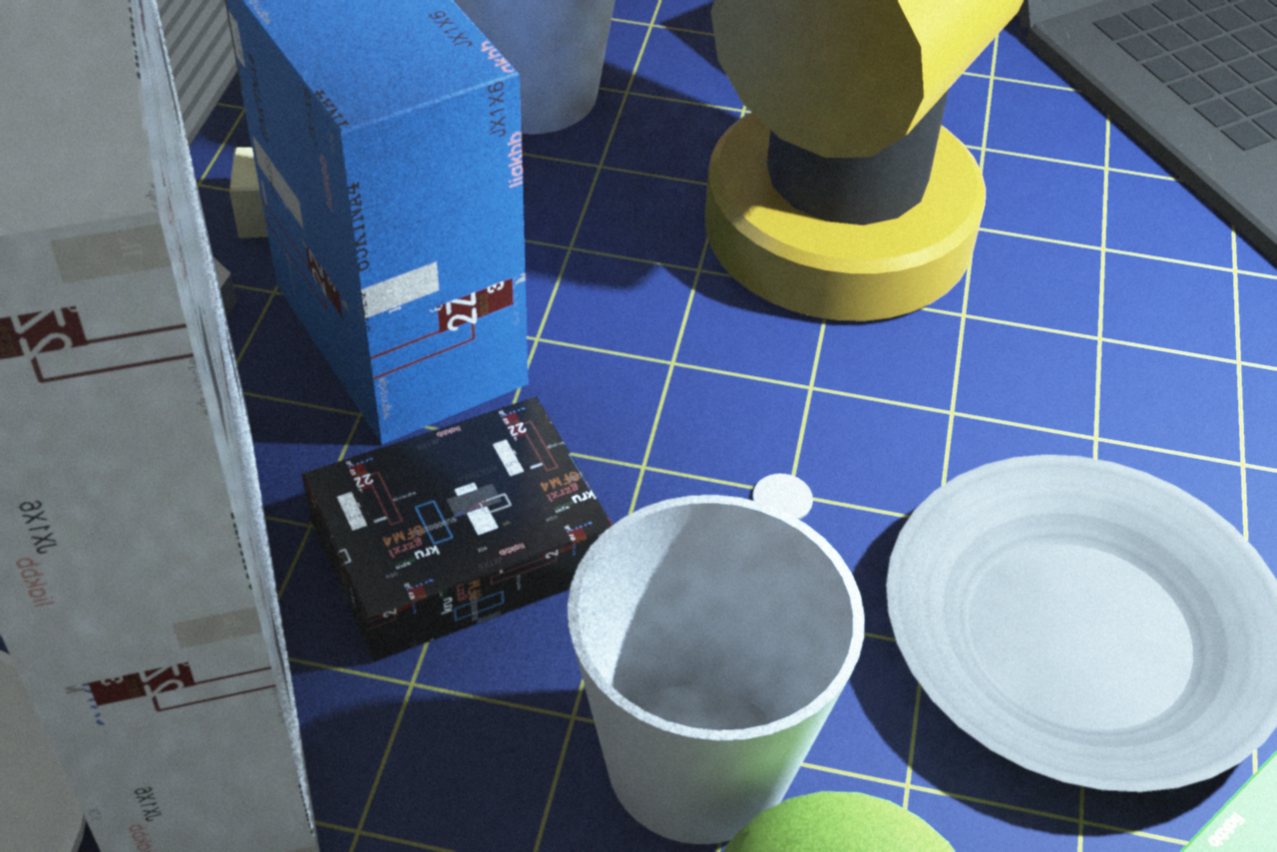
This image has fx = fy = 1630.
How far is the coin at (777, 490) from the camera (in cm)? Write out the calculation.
True span ≈ 2.2 cm
Edges: (758, 482), (811, 504)
Apparent span = √((811 − 758)² + (504 − 482)²) = 57 px
Depth = focal length × true span / apparent span = 1630 × 2.2 / 57 = 62.9 cm
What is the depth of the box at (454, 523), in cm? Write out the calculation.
True span ≈ 9.5 cm
Edges: (333, 569), (583, 476)
Apparent span = √((583 − 333)² + (569 − 476)²) = 267 px
Depth = focal length × true span / apparent span = 1630 × 9.5 / 267 = 58.0 cm
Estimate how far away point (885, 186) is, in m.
0.663
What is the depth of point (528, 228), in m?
0.721
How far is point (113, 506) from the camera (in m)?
0.364
